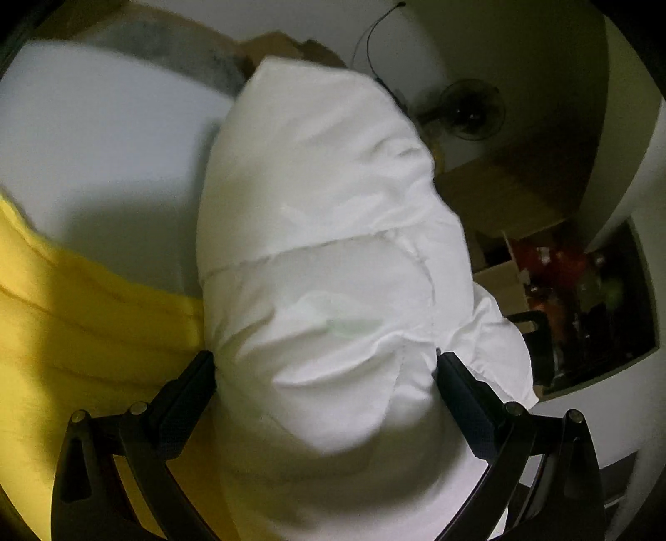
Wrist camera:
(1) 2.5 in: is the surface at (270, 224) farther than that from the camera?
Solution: yes
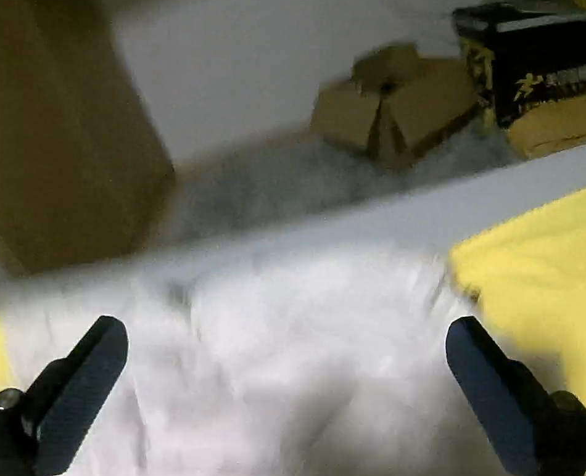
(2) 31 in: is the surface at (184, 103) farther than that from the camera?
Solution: yes
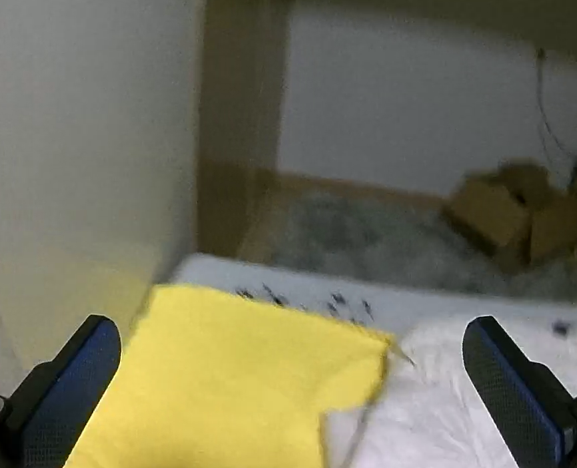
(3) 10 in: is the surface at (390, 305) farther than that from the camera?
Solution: yes
